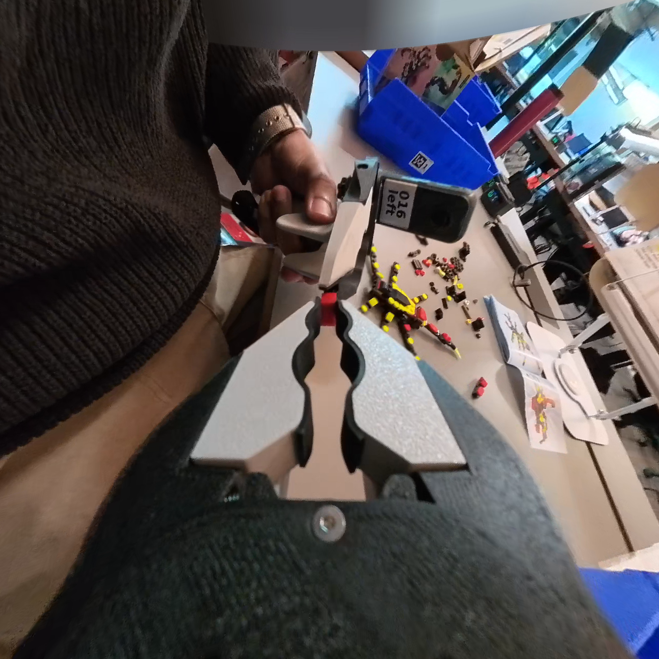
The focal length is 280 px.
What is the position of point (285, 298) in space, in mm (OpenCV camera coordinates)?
(-43, -31, 274)

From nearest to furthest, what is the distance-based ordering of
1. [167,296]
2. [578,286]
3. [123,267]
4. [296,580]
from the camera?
[296,580]
[123,267]
[167,296]
[578,286]

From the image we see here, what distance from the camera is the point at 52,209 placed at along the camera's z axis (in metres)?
0.117

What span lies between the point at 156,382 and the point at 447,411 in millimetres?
233

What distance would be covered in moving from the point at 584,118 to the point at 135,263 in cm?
705.0

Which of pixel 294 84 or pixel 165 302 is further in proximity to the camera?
pixel 294 84

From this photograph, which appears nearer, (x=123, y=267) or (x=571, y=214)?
(x=123, y=267)

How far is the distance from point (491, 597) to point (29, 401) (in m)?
0.192

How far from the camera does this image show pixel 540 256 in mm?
2368

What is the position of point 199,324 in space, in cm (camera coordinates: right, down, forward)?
(-12.4, -0.5, 26.8)

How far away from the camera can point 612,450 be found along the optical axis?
0.525 meters

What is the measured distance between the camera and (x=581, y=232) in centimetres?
176.9

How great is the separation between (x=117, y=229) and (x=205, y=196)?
0.289 feet

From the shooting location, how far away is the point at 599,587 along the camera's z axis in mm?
258

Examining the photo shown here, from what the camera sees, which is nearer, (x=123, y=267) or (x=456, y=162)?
(x=123, y=267)

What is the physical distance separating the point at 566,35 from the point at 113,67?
22.091 feet

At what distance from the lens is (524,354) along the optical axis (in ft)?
1.552

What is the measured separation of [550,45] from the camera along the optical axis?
395.7 cm

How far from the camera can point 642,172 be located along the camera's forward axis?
5.209 ft

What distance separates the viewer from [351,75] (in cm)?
64.0

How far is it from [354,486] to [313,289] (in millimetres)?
187

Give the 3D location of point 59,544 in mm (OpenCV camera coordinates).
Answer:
(-171, 136, 179)

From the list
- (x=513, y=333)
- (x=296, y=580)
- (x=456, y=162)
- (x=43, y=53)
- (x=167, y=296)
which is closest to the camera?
(x=296, y=580)
